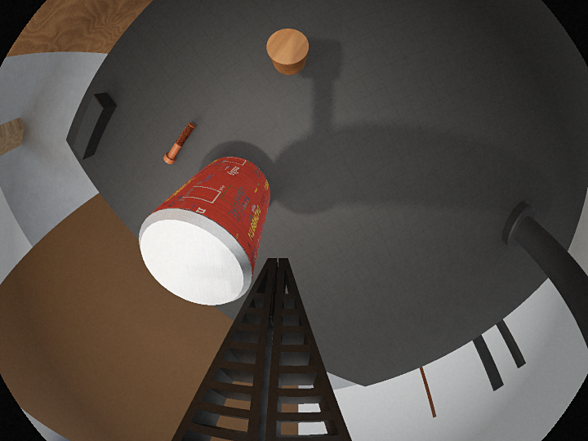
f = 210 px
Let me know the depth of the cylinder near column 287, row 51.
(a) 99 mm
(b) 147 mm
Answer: a
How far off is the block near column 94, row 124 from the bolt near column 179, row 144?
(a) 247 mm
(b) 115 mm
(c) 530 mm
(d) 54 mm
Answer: b
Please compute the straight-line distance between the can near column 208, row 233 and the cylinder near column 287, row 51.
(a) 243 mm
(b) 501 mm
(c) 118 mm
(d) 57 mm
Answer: c
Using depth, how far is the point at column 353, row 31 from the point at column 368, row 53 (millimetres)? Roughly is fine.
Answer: 24 mm
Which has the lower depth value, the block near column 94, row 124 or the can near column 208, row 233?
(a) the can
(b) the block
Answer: a
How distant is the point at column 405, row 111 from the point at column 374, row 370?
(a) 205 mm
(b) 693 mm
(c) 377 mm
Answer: b
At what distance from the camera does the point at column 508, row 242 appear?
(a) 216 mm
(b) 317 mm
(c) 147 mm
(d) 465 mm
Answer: a
